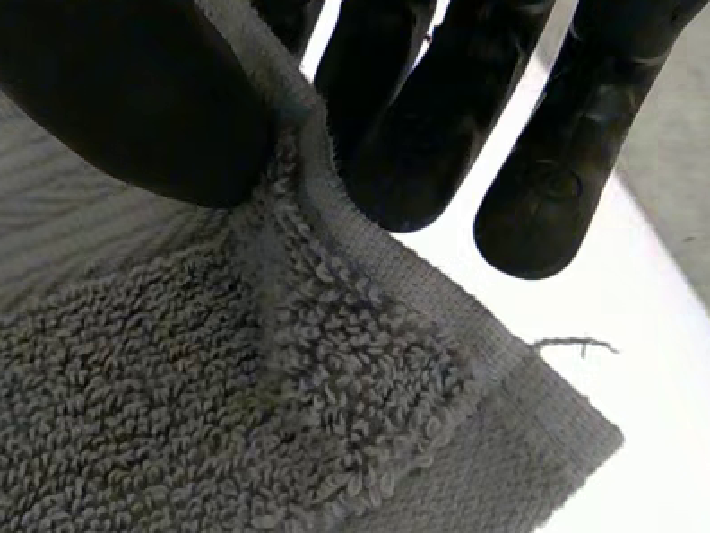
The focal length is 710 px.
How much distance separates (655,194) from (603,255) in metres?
0.128

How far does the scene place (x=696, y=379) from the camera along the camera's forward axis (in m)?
0.478

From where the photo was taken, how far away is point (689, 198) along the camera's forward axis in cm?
55.8

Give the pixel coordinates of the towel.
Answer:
(99, 465)

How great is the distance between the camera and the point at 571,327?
39.3 cm

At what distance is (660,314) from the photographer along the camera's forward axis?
1.606 ft

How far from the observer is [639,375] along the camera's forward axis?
41.9 cm

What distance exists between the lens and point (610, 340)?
417 millimetres

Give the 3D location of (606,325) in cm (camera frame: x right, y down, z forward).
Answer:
(14.7, 3.5, 42.3)

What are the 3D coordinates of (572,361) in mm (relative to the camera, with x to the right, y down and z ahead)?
(113, 50, 375)

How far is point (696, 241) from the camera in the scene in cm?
56.2

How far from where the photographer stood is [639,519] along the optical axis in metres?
0.339
